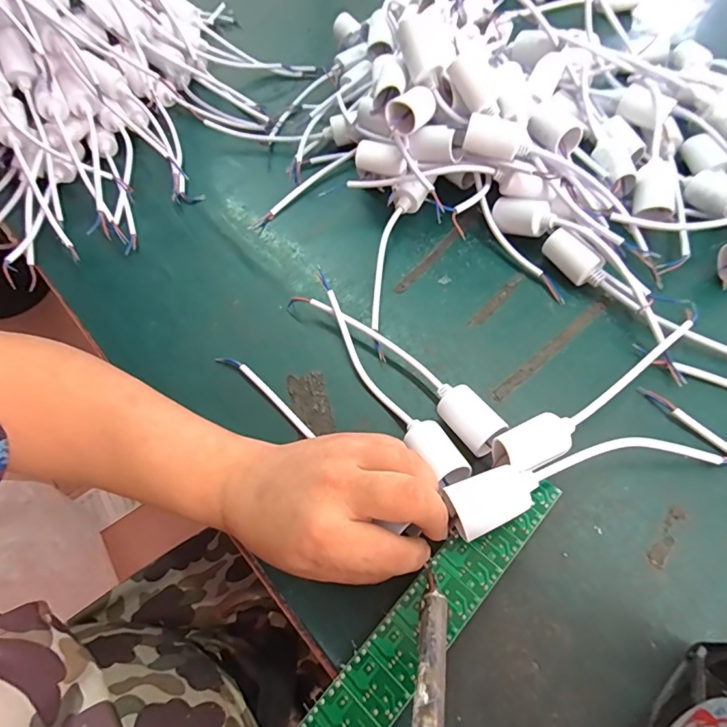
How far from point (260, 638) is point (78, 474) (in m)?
0.199

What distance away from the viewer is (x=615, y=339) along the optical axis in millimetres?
339

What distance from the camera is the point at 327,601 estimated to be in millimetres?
268

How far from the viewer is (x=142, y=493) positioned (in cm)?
28.1

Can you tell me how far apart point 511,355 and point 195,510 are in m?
0.244

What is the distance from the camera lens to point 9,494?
3.712ft

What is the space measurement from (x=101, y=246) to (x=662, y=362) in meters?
0.506

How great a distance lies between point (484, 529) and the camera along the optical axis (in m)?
0.249

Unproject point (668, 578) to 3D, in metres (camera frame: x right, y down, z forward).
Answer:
(0.181, 0.127, 0.251)

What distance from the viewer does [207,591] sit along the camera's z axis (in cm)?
40.2

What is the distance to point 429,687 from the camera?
0.187 metres

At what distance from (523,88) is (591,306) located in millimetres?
202

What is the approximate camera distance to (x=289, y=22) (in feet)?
2.828

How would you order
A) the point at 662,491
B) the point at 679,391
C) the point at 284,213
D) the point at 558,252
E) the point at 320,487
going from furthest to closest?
the point at 284,213, the point at 558,252, the point at 679,391, the point at 662,491, the point at 320,487

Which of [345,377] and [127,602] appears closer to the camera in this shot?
[345,377]

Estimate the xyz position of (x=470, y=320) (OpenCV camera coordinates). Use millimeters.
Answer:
(88, -34, 363)

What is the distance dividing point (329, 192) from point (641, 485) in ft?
1.236

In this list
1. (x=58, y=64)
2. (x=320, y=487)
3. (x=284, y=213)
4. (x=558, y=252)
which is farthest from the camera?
(x=58, y=64)

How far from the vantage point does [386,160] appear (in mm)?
405

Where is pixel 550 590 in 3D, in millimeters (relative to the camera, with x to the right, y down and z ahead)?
(112, 135, 256)

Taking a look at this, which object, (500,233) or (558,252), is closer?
(558,252)

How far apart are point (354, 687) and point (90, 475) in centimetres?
20.0

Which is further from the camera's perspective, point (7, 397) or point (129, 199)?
point (129, 199)
